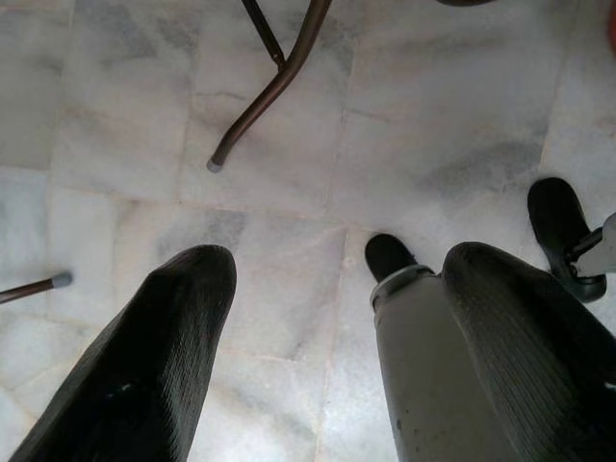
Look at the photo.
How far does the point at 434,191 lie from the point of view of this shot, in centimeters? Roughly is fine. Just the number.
63
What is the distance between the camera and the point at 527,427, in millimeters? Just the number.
67
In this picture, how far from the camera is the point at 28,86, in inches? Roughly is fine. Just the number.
31
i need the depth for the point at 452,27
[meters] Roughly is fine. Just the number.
0.62
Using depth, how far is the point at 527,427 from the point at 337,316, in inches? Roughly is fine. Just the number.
23
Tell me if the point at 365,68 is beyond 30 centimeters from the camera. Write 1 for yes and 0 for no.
1
